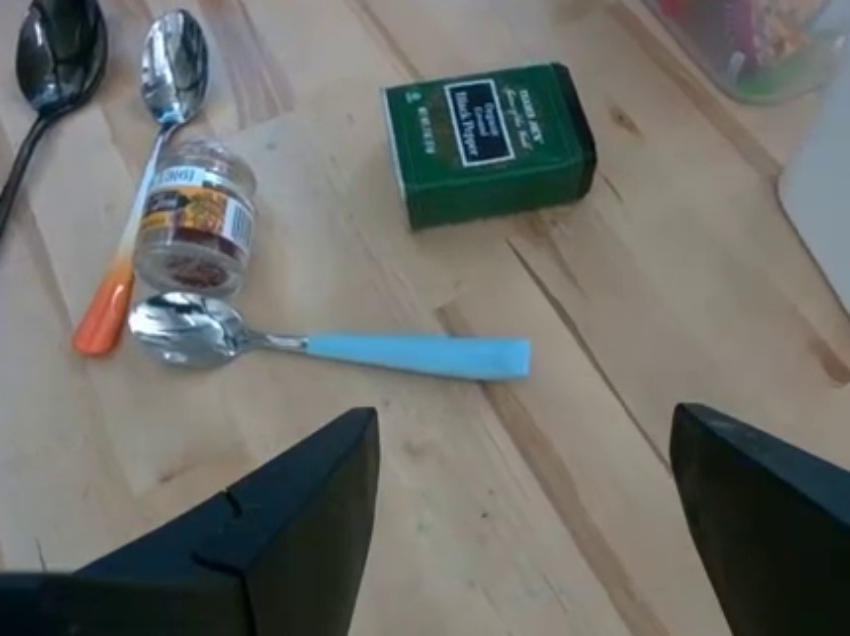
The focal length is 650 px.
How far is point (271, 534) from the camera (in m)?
0.065
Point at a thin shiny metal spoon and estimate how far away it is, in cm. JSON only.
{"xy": [172, 66], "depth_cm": 29.6}
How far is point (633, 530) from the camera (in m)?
0.228
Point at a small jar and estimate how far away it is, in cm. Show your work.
Position in the image: (194, 239)
Edge pixels: (188, 288), (206, 141)
Size in the image = √((206 − 188)² + (288 − 141)²) = 148 px
True size ≈ 5.9 cm
Distance from the camera = focal length × true size / size in the image = 650 × 5.9 / 148 = 25.9 cm
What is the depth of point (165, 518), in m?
0.230
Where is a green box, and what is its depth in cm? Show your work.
Position in the image: (493, 147)
Edge pixels: (395, 159), (588, 127)
Size in the image = √((588 − 395)² + (159 − 127)²) = 196 px
True size ≈ 8.0 cm
Distance from the camera = focal length × true size / size in the image = 650 × 8.0 / 196 = 26.5 cm
